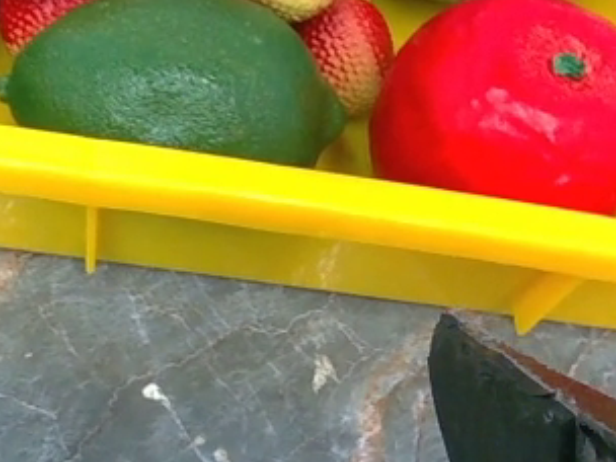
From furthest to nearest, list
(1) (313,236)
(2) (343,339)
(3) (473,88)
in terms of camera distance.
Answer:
(2) (343,339) > (3) (473,88) > (1) (313,236)

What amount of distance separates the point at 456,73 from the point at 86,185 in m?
0.099

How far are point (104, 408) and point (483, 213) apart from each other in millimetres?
108

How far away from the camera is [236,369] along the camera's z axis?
220 mm

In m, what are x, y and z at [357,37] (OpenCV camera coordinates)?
(0.015, -0.059, 0.245)

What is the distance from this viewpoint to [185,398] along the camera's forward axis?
0.212 metres

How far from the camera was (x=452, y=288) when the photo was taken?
0.229 m

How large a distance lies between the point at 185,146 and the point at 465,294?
3.72 inches

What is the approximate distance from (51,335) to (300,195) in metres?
0.085

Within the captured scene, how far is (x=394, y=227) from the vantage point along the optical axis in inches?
7.20

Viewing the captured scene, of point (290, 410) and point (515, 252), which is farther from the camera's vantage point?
point (290, 410)

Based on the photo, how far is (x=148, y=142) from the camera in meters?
0.189

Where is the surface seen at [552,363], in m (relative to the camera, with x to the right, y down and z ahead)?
(0.073, 0.040, 0.246)

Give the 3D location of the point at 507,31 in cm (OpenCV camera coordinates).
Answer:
(5.0, -5.1, 21.0)

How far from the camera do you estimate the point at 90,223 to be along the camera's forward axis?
19.4 cm

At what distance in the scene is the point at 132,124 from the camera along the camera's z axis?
18.9cm

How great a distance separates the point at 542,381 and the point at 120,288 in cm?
14.1

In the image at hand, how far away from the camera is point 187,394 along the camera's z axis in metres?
0.213

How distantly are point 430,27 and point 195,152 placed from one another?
0.085m

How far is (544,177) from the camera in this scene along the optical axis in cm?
20.5

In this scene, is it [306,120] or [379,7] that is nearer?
[306,120]

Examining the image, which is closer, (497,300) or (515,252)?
(515,252)

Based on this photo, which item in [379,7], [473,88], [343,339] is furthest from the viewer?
[379,7]
